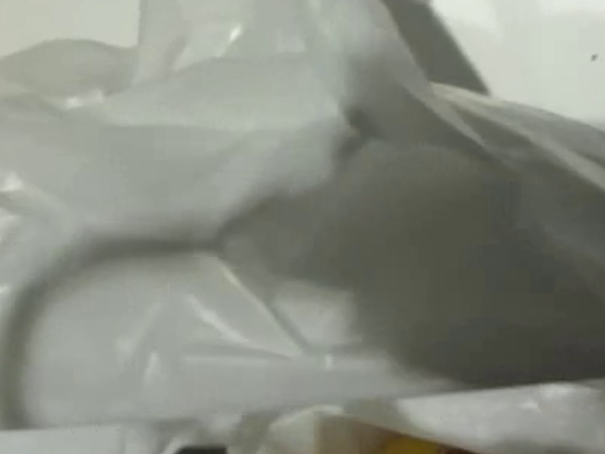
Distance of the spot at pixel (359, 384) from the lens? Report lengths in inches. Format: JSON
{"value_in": 6.6}
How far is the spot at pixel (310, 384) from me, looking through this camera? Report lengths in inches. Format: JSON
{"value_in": 6.6}
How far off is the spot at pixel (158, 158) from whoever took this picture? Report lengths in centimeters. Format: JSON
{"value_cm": 17.9}
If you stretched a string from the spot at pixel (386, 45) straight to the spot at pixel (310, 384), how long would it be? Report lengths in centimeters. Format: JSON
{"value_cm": 5.2}
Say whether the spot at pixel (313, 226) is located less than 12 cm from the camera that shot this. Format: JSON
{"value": false}
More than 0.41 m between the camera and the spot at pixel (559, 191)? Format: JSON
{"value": false}
